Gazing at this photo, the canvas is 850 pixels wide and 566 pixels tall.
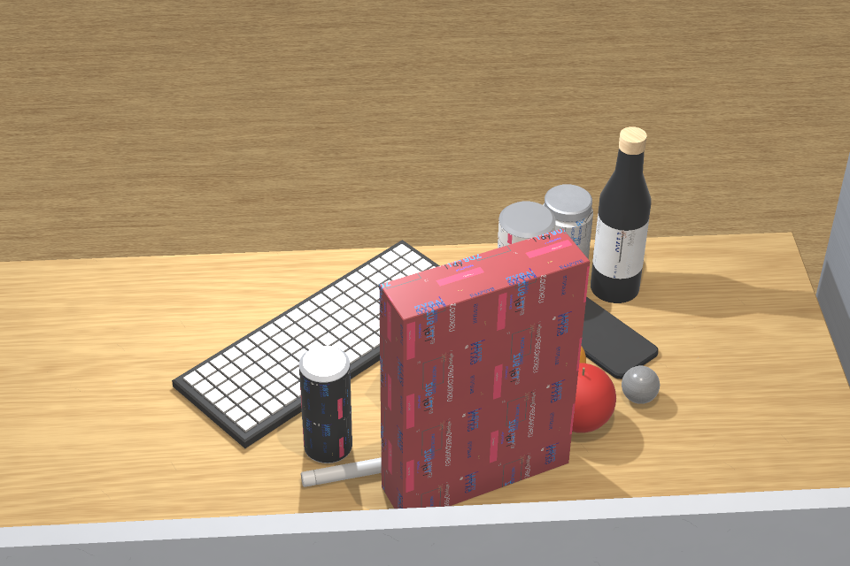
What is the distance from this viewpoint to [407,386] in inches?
60.62

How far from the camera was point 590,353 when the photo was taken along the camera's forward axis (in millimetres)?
1855

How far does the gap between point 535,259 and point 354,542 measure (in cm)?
39.2

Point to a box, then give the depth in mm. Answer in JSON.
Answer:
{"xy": [480, 370], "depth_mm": 1573}

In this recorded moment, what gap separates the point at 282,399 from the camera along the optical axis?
1.783m

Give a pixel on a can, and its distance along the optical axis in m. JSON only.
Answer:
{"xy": [326, 403], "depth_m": 1.668}

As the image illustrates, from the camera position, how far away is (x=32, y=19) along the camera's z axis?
145.30 inches

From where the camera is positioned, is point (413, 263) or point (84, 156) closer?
point (413, 263)

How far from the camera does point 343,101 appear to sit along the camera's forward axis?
11.371 ft

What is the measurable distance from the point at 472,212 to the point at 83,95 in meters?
0.920

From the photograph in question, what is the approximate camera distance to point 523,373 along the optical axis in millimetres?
1606

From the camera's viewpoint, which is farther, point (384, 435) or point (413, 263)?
point (413, 263)

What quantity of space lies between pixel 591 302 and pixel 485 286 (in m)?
0.431

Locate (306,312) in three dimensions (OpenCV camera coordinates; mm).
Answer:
(-140, 35, 1888)

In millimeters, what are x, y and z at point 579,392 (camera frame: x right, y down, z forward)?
(167, 118, 1727)

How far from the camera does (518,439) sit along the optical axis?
167.1cm

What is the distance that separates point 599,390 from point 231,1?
2266 millimetres

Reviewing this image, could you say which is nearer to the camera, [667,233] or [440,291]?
[440,291]

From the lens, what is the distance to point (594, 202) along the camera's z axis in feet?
10.558
